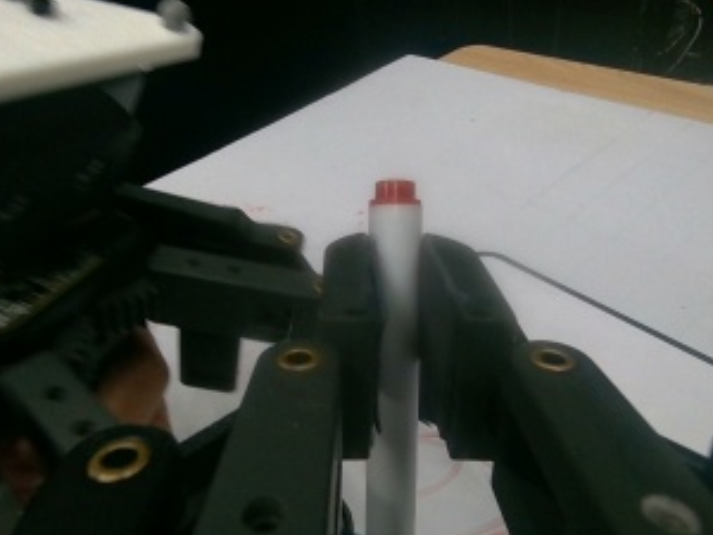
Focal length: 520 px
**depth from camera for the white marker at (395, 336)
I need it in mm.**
93

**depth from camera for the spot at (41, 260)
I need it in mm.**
120

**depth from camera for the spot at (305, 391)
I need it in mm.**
65

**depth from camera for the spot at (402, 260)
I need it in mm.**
89

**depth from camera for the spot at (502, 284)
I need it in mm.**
286

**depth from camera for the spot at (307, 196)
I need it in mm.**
395

